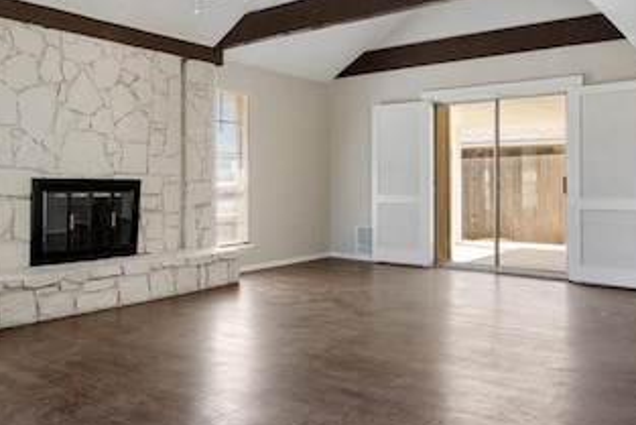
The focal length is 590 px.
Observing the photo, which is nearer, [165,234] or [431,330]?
[431,330]

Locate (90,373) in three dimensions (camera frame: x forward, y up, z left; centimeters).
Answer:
(352, -100, 142)

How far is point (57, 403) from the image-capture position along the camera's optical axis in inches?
119

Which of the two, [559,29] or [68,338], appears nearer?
[68,338]

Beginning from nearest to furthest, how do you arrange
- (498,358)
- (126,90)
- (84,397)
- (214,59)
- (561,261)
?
(84,397) < (498,358) < (126,90) < (214,59) < (561,261)

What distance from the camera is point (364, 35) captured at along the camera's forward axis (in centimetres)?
818

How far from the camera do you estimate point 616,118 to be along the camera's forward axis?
7.06 m

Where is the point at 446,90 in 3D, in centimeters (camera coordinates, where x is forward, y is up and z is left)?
(820, 162, -161)

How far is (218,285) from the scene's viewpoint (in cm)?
659

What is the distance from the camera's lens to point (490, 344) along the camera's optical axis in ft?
15.0

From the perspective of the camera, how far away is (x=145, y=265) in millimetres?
5712

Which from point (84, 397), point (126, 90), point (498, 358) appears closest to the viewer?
point (84, 397)

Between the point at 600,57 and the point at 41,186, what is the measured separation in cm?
623

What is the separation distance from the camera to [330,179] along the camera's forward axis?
9.20 m

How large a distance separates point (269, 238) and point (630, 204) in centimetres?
412

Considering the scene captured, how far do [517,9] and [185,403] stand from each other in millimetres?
6430

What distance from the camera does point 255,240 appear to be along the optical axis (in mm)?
7897

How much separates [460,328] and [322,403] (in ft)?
6.88

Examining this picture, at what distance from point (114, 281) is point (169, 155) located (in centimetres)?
170

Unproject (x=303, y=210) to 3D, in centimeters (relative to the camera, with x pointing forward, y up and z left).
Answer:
(871, 4, 26)

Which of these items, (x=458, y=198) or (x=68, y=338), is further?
(x=458, y=198)

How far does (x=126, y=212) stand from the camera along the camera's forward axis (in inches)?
232

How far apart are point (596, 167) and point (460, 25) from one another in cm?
240
